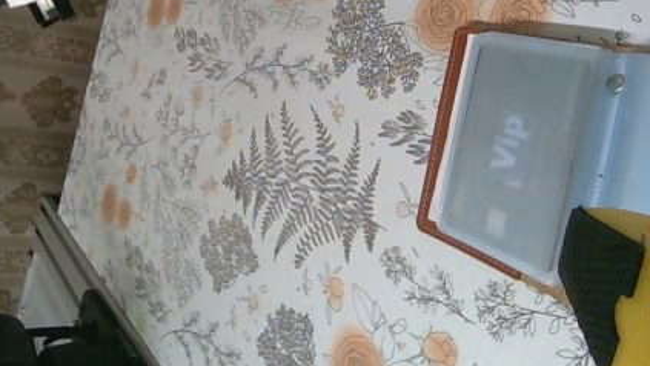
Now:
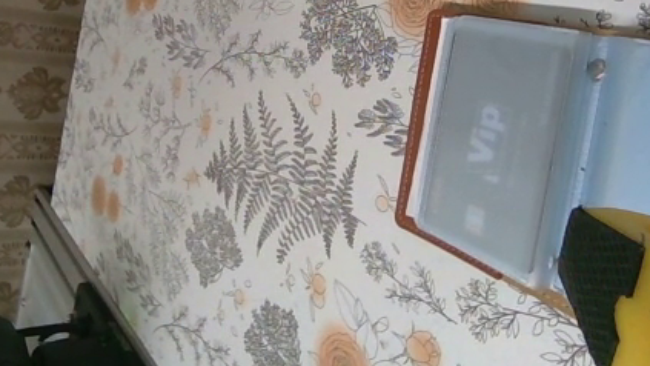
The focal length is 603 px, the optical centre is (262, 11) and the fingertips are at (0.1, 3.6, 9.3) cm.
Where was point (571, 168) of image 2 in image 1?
[589, 174]
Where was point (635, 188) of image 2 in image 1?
out of view
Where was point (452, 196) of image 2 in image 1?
[474, 200]
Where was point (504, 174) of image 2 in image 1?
[526, 179]
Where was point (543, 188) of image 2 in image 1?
[563, 192]
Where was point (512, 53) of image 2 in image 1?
[536, 67]
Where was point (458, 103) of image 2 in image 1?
[482, 114]
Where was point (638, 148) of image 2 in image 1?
out of view
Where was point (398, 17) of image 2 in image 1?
[425, 34]
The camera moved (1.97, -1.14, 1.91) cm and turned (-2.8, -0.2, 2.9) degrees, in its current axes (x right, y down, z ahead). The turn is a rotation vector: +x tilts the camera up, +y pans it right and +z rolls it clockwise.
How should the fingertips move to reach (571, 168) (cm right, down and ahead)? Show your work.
Same point in image 1: (589, 174)
Lens distortion: small
Corrected for the turn = (589, 174) rotated by (2.8, 0.2, -2.9) degrees = (595, 127)
Disparity in y = 127 - 168 = -41 px
Pixels from centre = 127 - 11 = 116 px
Depth = (focal length · move down - pixels from centre · move ahead) / disparity = (603 · (-1.14) - 116 · 1.91) / (-41) = (-687.42 - 221.56) / (-41) = -908.98 / (-41) = 22.2 cm
Right of the camera = (x - centre x) · depth / focal length = (571 - 262) · 22.2 / 603 = 11.4 cm
Down from the camera = (y - centre y) · depth / focal length = (168 - 11) · 22.2 / 603 = 5.8 cm
Offset = (right, down, depth) - fingertips = (11.4, 5.8, 22.2) - (0.1, 3.6, 9.3) = (11.3, 2.2, 12.9) cm
Would the fingertips close on that exact spot? no
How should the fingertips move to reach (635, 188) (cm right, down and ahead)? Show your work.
Same point in image 1: out of view, so can't triangulate
Depth by eye ≈ 19.6 cm
Right of the camera ≈ 12.3 cm
Down from the camera ≈ 5.8 cm
Offset = (right, down, depth) - fingertips = (12.3, 5.8, 19.6) - (0.1, 3.6, 9.3) = (12.2, 2.2, 10.3) cm
Would the fingertips close on that exact spot? no
